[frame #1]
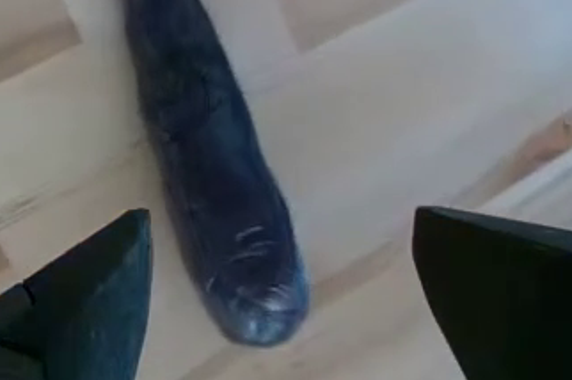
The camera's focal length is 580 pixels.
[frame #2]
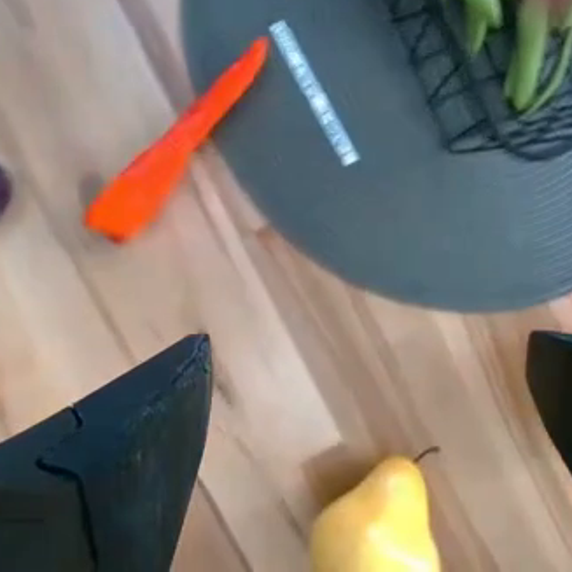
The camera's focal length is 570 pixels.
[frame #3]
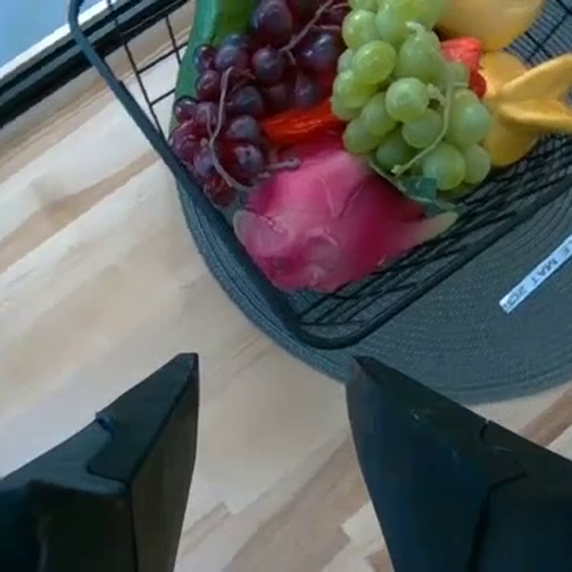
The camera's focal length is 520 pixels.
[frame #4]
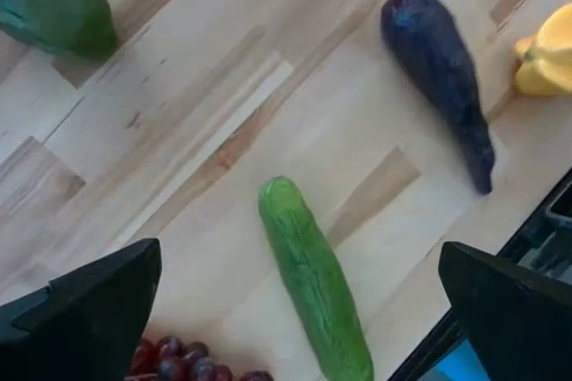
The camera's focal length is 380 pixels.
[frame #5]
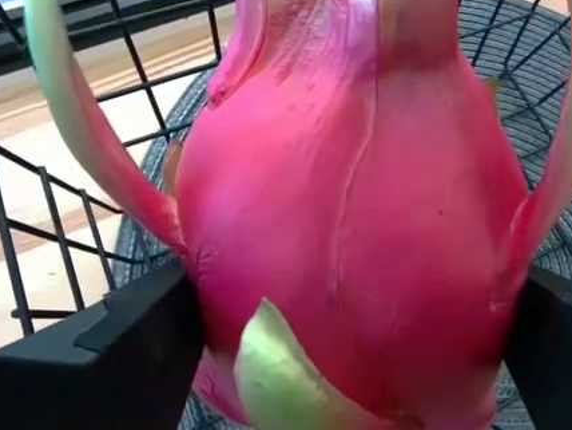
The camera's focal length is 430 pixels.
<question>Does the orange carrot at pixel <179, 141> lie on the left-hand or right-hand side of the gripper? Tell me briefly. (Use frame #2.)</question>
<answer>Easy: left.</answer>
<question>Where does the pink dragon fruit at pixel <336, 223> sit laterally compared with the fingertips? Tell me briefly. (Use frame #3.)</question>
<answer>About 0.041 metres right, I think.</answer>
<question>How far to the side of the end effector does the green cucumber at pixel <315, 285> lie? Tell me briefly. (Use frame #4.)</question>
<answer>It's 0.017 metres right.</answer>
